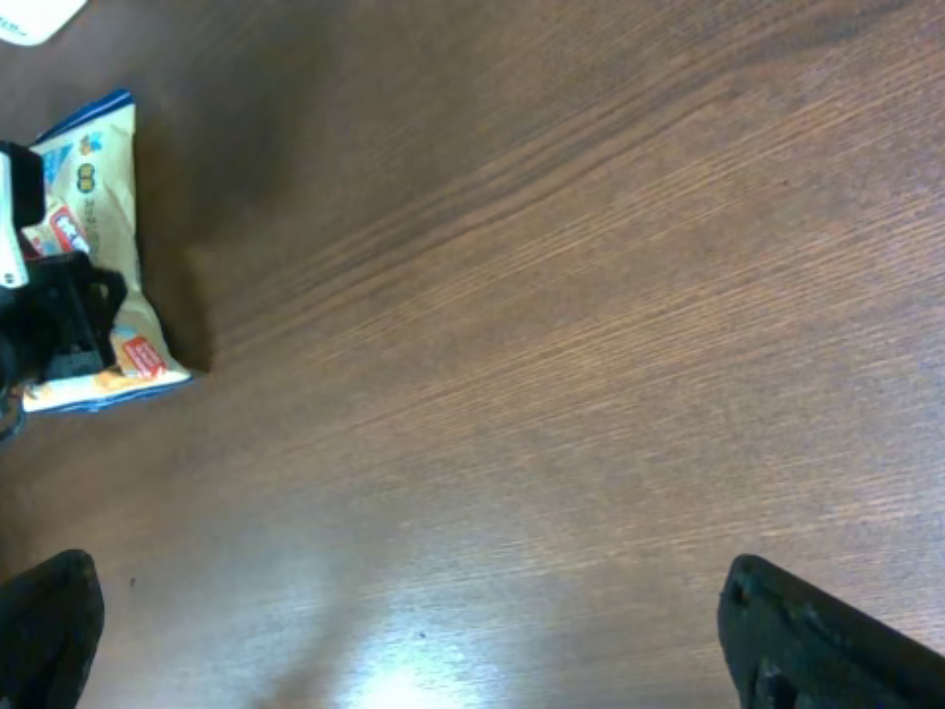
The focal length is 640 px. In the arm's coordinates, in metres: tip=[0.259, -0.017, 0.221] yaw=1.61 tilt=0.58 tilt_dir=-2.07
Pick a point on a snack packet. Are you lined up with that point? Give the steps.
Snack packet: at (83, 148)
Going straight down, the gripper lands at: (659, 367)
Error right in the picture ≈ -0.369 m
Error up in the picture ≈ 0.124 m
Picture right, in the arm's axes = (cos(yaw), sin(yaw)) = (cos(1.61), sin(1.61)) = (-0.039, 0.999)
Picture up, in the arm's axes = (-sin(yaw), cos(yaw)) = (-0.999, -0.039)
Move = error right × picture right + error up × picture up = -0.369 × (-0.039, 0.999) + 0.124 × (-0.999, -0.039) = (-0.109, -0.373) m
New position = tip + move = (0.259, -0.017) + (-0.109, -0.373) = (0.150, -0.390) m
Length of the move = √((-0.109)² + (-0.373)²) = 0.389 m
Lined up (within 0.02 m)? 0.389 ≥ 0.02, so no
